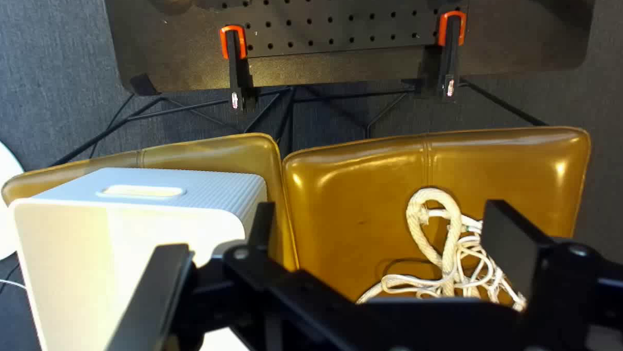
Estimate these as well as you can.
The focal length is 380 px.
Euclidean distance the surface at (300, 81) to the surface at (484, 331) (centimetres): 44.1
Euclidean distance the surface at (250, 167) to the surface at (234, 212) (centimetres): 15.7
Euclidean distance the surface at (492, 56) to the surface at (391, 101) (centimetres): 80.5
